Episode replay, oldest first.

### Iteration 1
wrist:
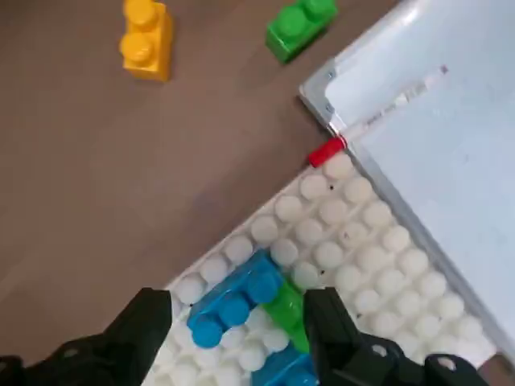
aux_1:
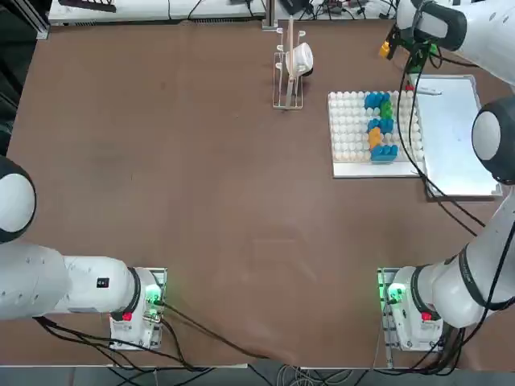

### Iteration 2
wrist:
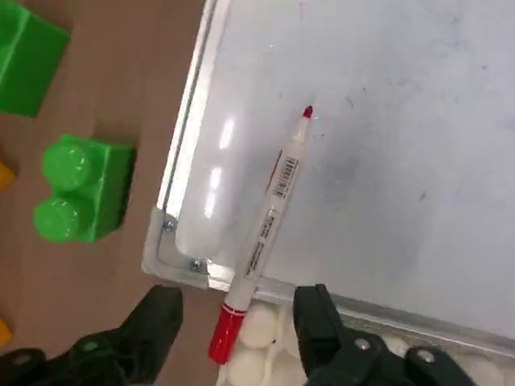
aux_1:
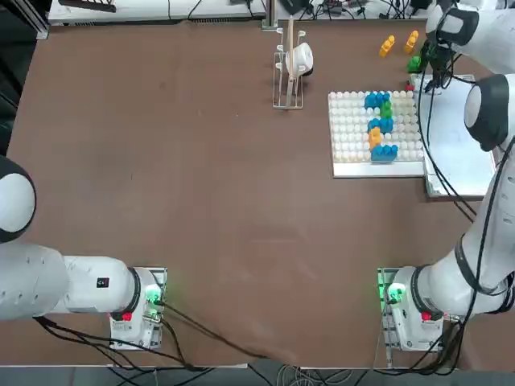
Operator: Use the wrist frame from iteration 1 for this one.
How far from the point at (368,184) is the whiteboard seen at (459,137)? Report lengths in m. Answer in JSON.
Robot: {"answer_m": 0.111}
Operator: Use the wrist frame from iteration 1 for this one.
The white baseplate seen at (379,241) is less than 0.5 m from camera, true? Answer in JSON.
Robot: {"answer": true}
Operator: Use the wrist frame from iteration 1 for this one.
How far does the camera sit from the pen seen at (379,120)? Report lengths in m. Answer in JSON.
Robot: {"answer_m": 0.309}
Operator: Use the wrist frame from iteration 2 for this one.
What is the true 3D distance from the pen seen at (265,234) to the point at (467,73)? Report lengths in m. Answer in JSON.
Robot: {"answer_m": 0.160}
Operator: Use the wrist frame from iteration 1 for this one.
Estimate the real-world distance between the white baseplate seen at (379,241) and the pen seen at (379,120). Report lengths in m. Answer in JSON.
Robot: {"answer_m": 0.121}
